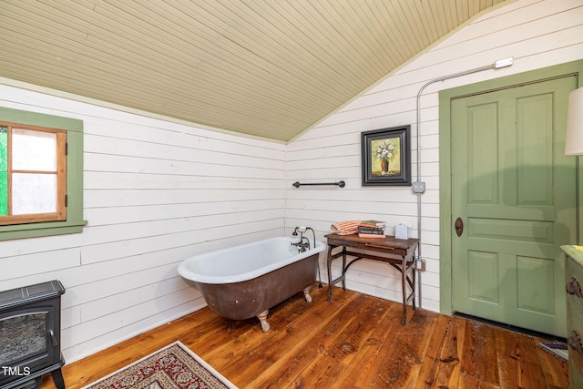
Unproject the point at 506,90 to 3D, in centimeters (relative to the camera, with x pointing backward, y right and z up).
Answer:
(-215, 177, 86)

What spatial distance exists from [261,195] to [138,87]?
176cm

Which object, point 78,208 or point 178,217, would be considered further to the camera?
point 178,217

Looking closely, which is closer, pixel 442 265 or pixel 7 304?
pixel 7 304

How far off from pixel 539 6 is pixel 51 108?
12.0ft

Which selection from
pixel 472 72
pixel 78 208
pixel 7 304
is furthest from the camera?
pixel 472 72

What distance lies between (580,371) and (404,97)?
231 cm

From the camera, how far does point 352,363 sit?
180 cm

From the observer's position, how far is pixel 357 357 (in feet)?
6.12

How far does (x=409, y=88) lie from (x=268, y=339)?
8.70 feet

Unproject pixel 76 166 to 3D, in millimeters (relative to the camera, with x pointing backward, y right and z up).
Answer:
(-1860, -1532, 202)

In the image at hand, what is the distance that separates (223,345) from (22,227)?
1.56m

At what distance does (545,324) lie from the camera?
6.70 feet

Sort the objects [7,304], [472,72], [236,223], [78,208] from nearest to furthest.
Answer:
1. [7,304]
2. [78,208]
3. [472,72]
4. [236,223]

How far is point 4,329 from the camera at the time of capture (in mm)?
1441

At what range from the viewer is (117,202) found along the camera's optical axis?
208 cm

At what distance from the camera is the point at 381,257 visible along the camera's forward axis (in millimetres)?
2695

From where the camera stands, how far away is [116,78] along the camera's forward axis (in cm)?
184

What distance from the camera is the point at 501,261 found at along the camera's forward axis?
2.21 m

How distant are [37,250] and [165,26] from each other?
1.67 meters

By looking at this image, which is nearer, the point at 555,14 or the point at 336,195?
the point at 555,14

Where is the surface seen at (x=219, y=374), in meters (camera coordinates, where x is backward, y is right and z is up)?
(-1.69, -0.47, -1.17)

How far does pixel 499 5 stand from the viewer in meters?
2.14
